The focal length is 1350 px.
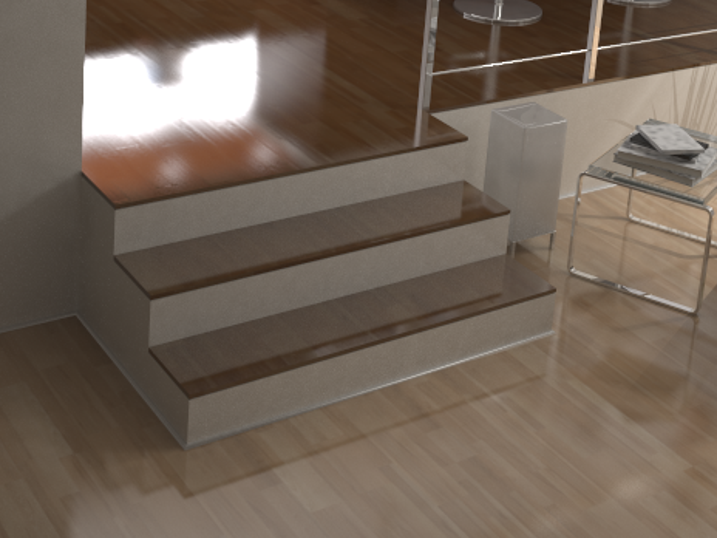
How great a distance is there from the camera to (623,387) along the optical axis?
13.2 ft

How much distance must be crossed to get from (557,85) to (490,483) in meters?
1.81

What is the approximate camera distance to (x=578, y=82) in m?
4.98

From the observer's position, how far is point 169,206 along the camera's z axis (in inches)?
155

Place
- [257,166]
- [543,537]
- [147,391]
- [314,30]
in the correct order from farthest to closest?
[314,30]
[257,166]
[147,391]
[543,537]

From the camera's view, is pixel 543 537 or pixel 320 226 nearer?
pixel 543 537

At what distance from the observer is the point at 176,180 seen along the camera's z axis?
400 cm

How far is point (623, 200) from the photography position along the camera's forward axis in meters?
5.17

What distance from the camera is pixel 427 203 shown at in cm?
432

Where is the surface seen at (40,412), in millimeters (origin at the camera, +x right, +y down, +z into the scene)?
(-816, 348, 3780)

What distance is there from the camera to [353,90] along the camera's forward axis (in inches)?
187

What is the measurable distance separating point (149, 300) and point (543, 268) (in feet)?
4.86

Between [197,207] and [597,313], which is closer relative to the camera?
[197,207]

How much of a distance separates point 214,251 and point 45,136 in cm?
57

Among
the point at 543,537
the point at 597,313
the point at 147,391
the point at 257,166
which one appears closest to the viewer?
the point at 543,537

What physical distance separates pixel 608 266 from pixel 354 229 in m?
1.03

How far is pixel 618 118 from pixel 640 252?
2.05 feet

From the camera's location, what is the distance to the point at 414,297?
4105mm

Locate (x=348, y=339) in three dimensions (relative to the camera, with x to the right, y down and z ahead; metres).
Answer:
(-0.02, 0.18, 3.88)

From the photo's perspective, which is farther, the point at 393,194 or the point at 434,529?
the point at 393,194

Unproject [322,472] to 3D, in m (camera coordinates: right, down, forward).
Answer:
(-0.08, 0.49, 3.61)

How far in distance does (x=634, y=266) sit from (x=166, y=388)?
5.74 feet

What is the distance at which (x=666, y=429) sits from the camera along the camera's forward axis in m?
3.85
